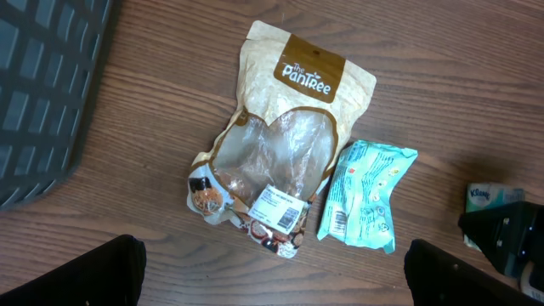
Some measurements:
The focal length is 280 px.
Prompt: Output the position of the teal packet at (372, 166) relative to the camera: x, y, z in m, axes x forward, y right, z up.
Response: (0.287, 0.104, -0.013)

